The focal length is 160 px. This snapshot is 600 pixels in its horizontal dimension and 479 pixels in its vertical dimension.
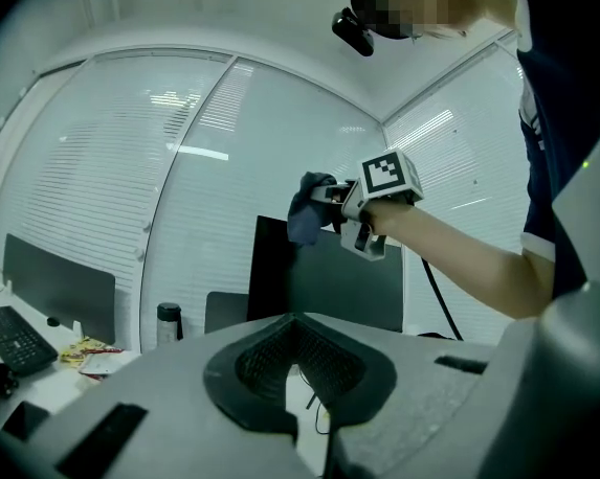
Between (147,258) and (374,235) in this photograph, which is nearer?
(374,235)

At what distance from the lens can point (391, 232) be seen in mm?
214

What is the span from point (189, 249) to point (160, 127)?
1.829 feet

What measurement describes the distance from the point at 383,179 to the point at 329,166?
0.66 meters

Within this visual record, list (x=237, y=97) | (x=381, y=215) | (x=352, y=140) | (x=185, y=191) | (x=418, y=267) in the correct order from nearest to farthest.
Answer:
(x=381, y=215)
(x=185, y=191)
(x=237, y=97)
(x=418, y=267)
(x=352, y=140)

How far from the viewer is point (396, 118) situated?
1.03 meters

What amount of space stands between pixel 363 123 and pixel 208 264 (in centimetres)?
140.1

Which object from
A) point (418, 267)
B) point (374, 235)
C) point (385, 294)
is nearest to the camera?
point (374, 235)

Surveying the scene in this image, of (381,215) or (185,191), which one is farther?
(185,191)

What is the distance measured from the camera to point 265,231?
0.38m

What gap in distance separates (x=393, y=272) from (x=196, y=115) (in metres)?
1.08

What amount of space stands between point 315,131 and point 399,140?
74.4cm

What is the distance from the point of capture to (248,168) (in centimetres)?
58.7

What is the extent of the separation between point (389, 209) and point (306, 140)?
71.7cm

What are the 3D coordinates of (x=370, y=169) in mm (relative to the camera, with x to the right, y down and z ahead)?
(101, -99, 205)

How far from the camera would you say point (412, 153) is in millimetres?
916

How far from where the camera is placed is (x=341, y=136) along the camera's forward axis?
87.5 cm

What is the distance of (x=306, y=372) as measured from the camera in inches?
3.43

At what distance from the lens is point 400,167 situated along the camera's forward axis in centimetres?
17.9

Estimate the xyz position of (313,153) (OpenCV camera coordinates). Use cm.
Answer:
(7.3, -44.2, 74.6)

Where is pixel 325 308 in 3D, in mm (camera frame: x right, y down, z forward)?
(70, 188, 412)

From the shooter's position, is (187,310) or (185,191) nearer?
(187,310)

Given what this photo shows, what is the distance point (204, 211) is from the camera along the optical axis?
0.49 m
